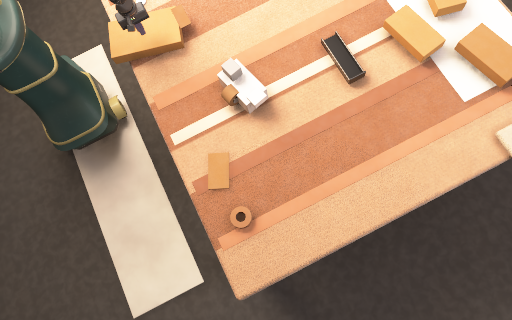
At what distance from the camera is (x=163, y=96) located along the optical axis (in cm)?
163.1

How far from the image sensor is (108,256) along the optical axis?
2264 mm

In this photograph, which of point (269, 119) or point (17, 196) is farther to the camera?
point (17, 196)

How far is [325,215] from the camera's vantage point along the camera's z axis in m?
1.419

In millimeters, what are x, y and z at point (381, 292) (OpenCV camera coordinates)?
(638, 673, 2046)

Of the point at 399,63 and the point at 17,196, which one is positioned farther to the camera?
the point at 17,196

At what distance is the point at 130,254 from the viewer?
224.2cm

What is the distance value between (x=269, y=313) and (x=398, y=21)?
1504 mm

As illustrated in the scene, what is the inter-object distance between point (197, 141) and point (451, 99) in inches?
38.00

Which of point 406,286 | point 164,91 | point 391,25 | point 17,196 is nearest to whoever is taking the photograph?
point 391,25

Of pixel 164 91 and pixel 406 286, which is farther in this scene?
pixel 406 286

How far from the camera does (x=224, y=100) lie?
1598mm

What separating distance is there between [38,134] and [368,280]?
2.158 m

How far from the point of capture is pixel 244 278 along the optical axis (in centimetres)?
138.8

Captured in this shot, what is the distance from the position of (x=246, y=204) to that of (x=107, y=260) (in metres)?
1.195

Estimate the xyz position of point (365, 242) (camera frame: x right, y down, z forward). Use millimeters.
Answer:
(578, 436, 2127)

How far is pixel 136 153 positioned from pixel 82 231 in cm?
54.2

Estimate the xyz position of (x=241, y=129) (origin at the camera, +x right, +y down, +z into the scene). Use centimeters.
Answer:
(-5.6, -11.8, 155.3)

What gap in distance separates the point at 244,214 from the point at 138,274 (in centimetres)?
105.7

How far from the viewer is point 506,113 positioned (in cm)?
145.2

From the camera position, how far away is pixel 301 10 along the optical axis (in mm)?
1680

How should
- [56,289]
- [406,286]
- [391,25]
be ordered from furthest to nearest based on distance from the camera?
[56,289] → [406,286] → [391,25]

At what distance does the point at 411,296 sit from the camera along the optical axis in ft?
6.642
